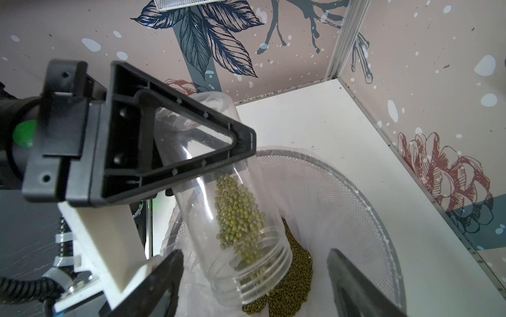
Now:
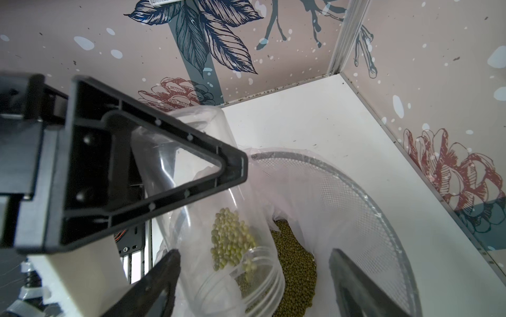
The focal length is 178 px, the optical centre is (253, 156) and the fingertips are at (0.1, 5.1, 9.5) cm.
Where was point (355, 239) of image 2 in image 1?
[347, 233]
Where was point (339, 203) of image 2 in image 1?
[333, 199]
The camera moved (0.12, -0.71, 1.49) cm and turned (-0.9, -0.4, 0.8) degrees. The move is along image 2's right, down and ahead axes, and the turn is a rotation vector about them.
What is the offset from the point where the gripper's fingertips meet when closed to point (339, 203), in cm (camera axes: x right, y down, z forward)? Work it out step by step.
In image 1: (333, 199)
Lens distortion: small
Corrected for the turn = (333, 199) rotated by (0.9, 0.4, -0.8) degrees = (335, 195)
Parallax in y = 195 − 203 = -8 px, too small to triangulate
Depth by eye ≈ 22.5 cm
Right of the camera ≈ 10.9 cm
Down from the camera ≈ 5.6 cm
Offset = (right, down, depth) − fingertips = (10.9, 5.6, 22.5) − (0.1, 5.1, 9.5) = (10.8, 0.5, 13.0) cm
If I closed now, would that point be between the fingertips? no
